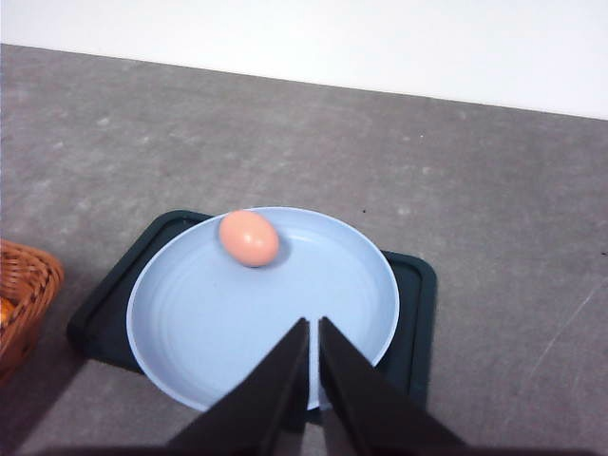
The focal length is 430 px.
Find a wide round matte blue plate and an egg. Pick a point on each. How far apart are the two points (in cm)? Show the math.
Wide round matte blue plate: at (207, 315), depth: about 33.2 cm
Egg: at (248, 237), depth: about 34.9 cm
Difference across the image: about 6.7 cm
Depth difference = 34.9 - 33.2 = 1.7 cm
Distance = sqrt(difference across the image^2 + depth difference^2) = sqrt(6.7^2 + 1.7^2) = 6.9 cm
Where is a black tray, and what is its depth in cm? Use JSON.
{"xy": [96, 328], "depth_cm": 32.8}
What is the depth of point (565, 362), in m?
0.32
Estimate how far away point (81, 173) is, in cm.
48.5
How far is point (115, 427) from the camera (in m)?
0.28
